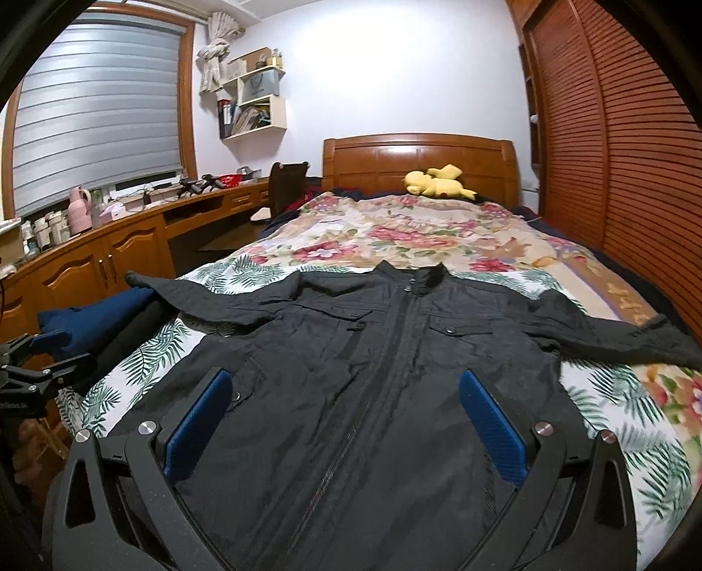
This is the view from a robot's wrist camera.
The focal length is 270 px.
Is the point at (154, 112) further away from the camera than the point at (130, 339)?
yes
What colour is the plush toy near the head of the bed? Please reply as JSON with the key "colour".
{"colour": "yellow"}
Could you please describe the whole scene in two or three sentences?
This is a bedroom with a large bed covered in floral and leaf-patterned bedding, on which a dark jacket is spread out with its sleeves extended. A wooden desk with cabinets runs along the left beneath a window with a closed blind, and reddish-brown louvred doors line the right side. Black gripper jaws with blue pads are visible in the foreground.
Where along the depth axis is the flat black jacket at (395, 372), counting from the camera? In centimetres, please. Round it. Write numbers in words.
thirty-one centimetres
What's the length of the vector from the point at (540, 172) to the flat black jacket at (395, 372)? In centimetres, please. Round it. Write numbers in words.
one hundred fifty-four centimetres
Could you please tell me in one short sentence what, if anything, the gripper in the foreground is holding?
The gripper's jaws are open and it isn't holding anything.
